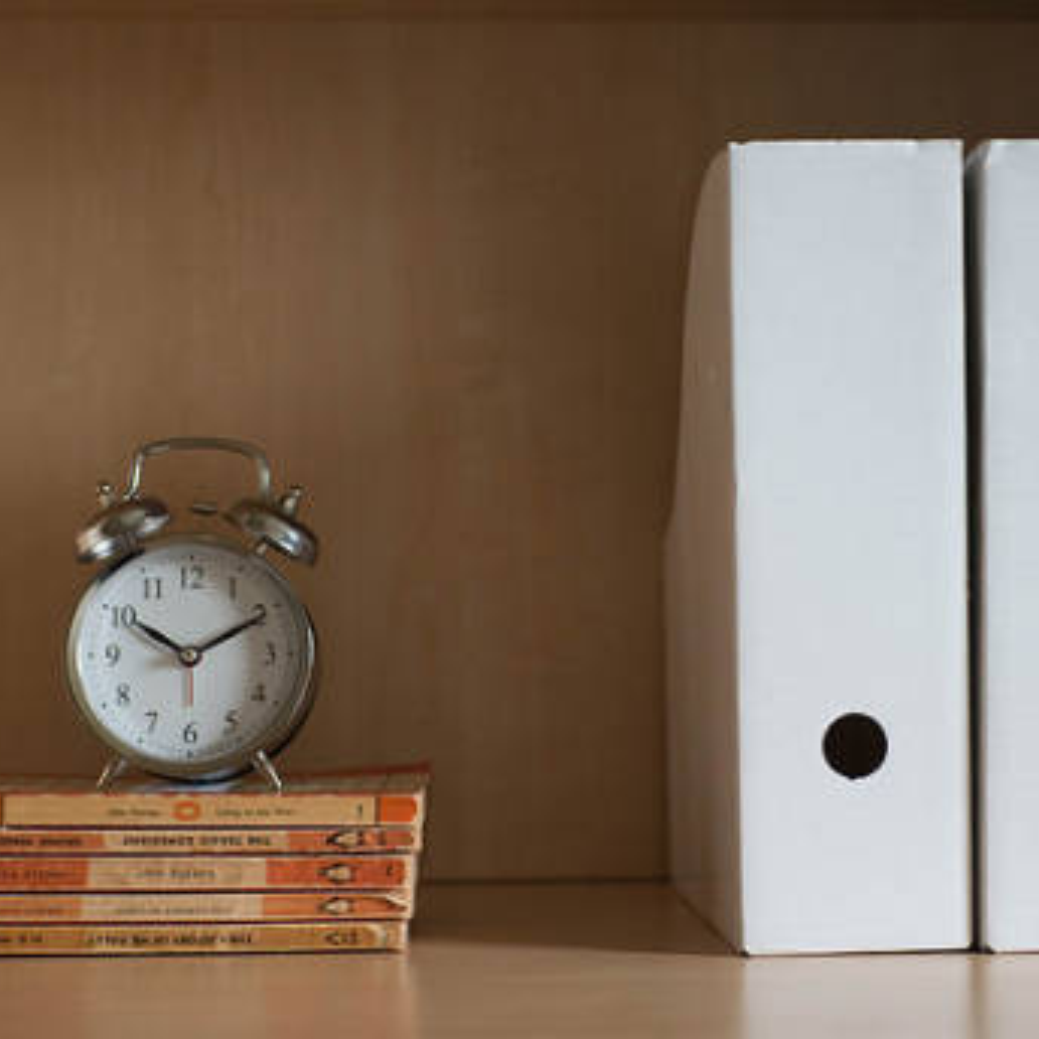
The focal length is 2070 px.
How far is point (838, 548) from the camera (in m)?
0.934
